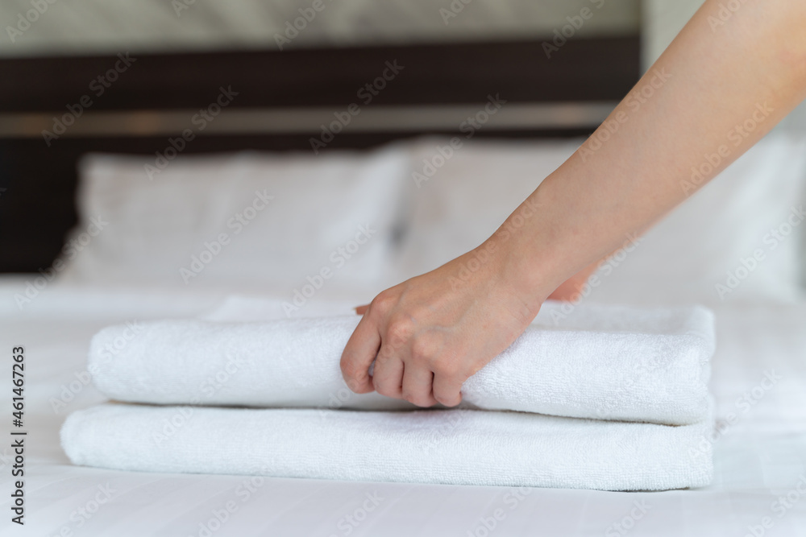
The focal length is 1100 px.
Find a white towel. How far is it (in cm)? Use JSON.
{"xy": [395, 447], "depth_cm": 75.3}
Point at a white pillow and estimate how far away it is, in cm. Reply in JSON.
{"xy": [241, 220], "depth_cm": 188.8}
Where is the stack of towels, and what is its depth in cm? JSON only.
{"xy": [337, 433], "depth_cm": 76.8}
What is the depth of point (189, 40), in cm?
243.3
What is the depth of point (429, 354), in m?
0.73
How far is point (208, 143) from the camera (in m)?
2.41
